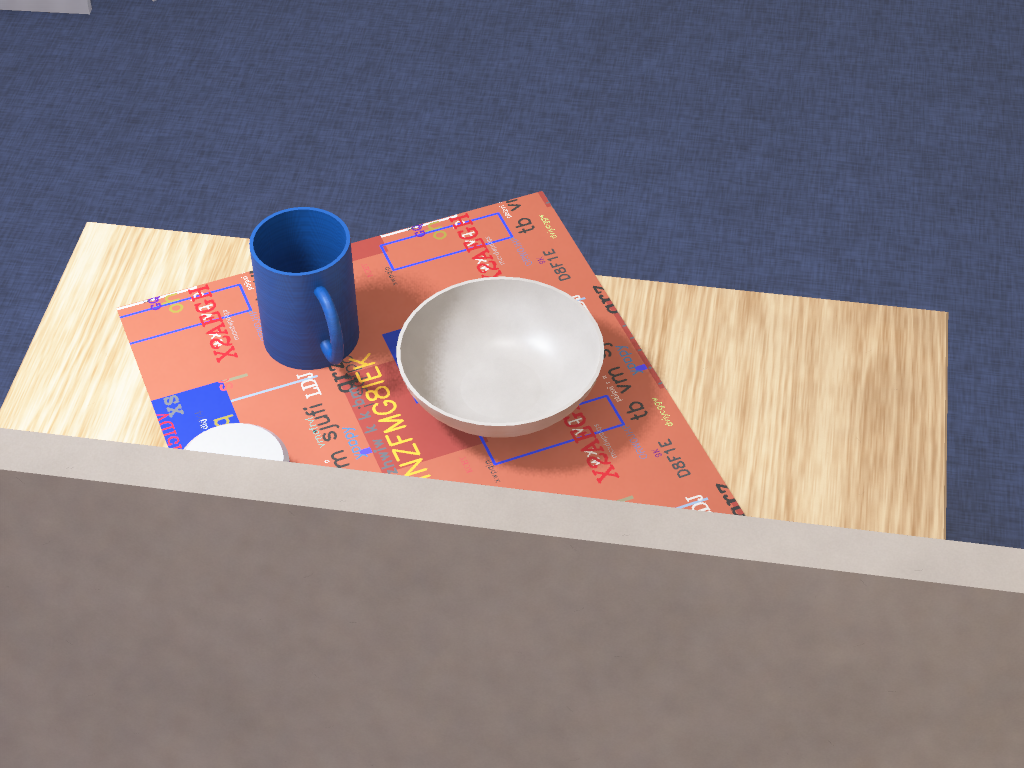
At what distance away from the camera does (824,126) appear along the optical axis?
2.79m

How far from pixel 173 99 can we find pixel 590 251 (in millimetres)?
694

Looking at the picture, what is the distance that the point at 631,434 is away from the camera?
1.51 metres

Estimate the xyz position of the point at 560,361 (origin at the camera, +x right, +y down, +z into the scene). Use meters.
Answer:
(0.039, -0.018, 1.554)

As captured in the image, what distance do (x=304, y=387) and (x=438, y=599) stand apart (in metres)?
0.83

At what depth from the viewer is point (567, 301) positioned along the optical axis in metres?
1.55

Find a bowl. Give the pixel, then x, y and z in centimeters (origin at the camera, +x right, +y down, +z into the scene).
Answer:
[500,355], at (-0.9, -2.3, 156.8)

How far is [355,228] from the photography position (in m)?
2.65

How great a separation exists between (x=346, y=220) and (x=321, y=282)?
1.17 metres

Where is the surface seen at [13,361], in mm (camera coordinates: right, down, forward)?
(-643, -29, 2481)

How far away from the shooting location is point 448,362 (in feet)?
5.11

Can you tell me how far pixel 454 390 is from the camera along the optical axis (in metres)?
1.54

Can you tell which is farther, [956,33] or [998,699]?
[956,33]

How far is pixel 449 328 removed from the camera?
1.56 metres

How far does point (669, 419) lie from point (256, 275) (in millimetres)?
345

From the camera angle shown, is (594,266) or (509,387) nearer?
(509,387)

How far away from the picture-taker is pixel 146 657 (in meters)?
0.80

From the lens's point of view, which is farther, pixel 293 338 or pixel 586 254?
pixel 586 254
